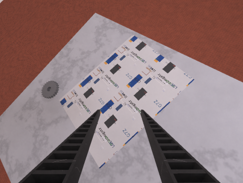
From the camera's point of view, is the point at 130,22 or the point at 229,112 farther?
the point at 130,22

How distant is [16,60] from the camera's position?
170.1 centimetres

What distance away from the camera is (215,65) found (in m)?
1.04

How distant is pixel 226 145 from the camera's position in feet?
0.56

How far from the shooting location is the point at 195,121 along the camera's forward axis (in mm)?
190

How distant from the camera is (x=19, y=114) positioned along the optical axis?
0.915 ft

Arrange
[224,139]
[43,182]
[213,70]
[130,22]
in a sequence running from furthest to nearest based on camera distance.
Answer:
1. [130,22]
2. [213,70]
3. [224,139]
4. [43,182]

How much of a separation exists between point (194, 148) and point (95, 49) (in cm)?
35.4

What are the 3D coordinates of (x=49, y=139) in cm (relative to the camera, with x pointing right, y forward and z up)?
(-19.3, 24.0, -12.7)

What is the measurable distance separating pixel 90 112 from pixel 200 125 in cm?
25.2

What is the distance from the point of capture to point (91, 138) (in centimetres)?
9.0

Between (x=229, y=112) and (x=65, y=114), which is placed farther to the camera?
(x=65, y=114)

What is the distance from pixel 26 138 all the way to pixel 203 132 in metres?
0.44

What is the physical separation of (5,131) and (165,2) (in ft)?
7.06

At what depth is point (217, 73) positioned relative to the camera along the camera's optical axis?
0.20 metres

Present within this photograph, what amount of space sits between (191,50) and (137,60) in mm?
1290

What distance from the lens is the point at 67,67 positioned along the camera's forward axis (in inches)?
11.48

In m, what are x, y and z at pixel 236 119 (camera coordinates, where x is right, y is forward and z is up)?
(0.228, 0.179, -0.054)

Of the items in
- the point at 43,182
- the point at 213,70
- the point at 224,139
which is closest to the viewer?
the point at 43,182

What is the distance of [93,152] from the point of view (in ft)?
0.69

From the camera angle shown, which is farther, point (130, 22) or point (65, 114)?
point (130, 22)

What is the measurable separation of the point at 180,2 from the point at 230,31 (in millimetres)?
783

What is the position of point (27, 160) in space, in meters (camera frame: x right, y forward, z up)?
(-0.249, 0.236, -0.181)
